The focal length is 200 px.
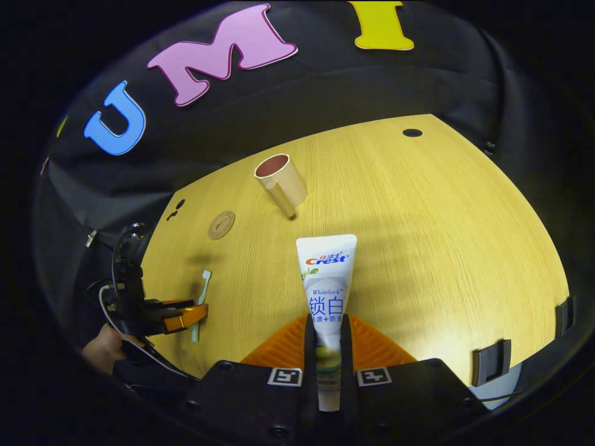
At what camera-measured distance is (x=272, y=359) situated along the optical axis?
77 millimetres

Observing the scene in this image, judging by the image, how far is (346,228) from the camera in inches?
12.79

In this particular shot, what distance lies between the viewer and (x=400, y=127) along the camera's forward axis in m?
0.452

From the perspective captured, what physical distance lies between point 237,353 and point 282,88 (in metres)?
0.675

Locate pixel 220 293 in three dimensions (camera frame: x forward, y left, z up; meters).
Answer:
(0.350, 0.155, -0.154)

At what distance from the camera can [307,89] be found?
16.71 inches

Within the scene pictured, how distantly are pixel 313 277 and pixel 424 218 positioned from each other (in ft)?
0.774

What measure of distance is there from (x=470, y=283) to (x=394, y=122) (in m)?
0.534

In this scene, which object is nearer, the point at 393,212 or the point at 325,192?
the point at 393,212

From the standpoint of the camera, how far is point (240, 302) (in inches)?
12.54

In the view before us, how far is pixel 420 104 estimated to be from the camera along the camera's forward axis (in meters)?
0.423

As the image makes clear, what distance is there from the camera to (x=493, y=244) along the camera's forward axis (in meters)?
0.184

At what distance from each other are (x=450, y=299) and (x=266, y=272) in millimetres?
293

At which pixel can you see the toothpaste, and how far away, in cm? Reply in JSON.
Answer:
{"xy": [326, 279], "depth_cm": 13.5}

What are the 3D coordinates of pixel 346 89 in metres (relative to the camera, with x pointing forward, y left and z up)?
(0.418, -0.117, 0.419)

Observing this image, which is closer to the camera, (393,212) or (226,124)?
(393,212)

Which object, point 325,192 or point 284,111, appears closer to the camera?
point 325,192

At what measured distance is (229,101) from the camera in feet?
1.431
